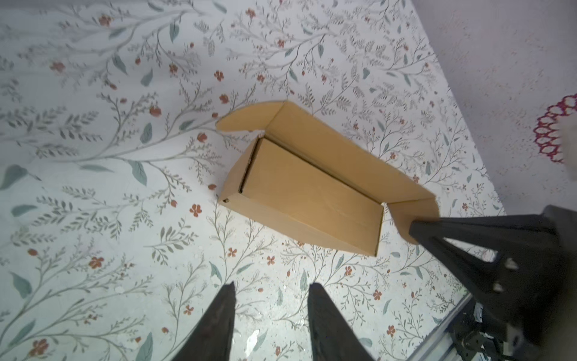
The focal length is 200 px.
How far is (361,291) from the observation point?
0.358 meters

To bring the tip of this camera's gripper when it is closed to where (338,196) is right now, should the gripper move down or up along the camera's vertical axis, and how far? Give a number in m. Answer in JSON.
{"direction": "up", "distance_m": 0.034}

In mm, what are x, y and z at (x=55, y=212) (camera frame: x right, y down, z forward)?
(-269, 39, 247)

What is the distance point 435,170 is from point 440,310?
27.9 centimetres

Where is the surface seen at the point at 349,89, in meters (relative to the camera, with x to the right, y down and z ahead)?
(0.158, -0.177, 0.427)

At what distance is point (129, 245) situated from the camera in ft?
0.868

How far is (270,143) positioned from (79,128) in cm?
27.3

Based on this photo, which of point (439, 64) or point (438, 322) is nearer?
point (438, 322)

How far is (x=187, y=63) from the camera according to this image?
32.9cm

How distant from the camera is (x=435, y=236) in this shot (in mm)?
171

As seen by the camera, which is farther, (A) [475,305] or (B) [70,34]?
(A) [475,305]

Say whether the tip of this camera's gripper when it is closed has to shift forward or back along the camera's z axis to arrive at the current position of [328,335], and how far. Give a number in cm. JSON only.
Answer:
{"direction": "back", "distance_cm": 2.9}

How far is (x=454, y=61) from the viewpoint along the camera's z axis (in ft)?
1.876

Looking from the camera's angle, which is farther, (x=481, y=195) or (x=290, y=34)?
(x=481, y=195)

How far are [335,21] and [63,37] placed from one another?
483 millimetres

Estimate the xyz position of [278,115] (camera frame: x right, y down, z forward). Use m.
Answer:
(0.003, -0.045, 0.157)

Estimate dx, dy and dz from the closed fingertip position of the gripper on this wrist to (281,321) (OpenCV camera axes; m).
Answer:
(0.010, 0.152, 0.211)

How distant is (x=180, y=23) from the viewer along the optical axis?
33.6cm

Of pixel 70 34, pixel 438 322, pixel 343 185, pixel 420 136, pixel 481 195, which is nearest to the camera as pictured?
pixel 343 185

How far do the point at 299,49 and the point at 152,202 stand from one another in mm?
372

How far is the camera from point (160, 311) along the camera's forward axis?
0.864ft

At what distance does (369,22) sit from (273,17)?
0.255 meters

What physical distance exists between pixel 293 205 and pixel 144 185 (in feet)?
0.732

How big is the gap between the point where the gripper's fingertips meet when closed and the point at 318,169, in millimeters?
120

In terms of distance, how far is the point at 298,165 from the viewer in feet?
0.606

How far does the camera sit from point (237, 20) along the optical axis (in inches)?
14.61

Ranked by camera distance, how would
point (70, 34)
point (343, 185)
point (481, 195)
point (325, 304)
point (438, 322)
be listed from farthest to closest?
point (481, 195) → point (438, 322) → point (70, 34) → point (343, 185) → point (325, 304)
